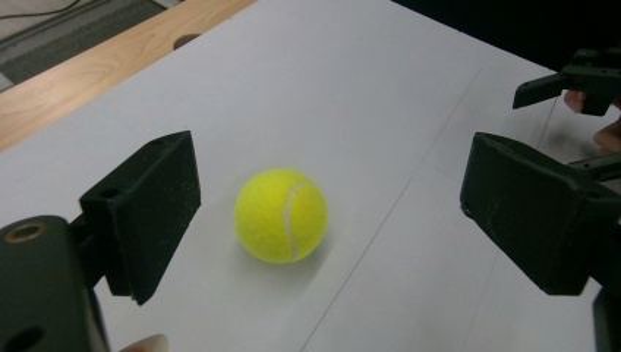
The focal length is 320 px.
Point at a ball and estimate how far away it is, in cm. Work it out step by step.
Pixel: (281, 214)
Edge pixels: (281, 169), (281, 263)
Size in pixels = 263 - 169 = 94 px
Actual size ≈ 6.2 cm
Distance = focal length * actual size / size in pixels = 320 * 6.2 / 94 = 21.1 cm
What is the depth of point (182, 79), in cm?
34.3
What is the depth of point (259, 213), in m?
0.200
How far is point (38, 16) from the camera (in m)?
1.417
